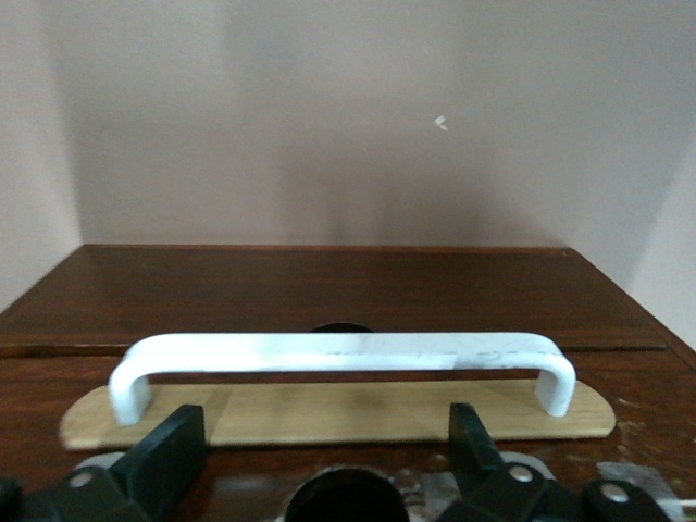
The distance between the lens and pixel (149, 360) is 5.5 inches.
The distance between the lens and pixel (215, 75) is 9.5 inches.
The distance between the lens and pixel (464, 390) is 6.6 inches.
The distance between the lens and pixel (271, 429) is 5.9 inches.
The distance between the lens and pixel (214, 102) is 9.8 inches.
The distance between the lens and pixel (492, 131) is 10.5 inches.
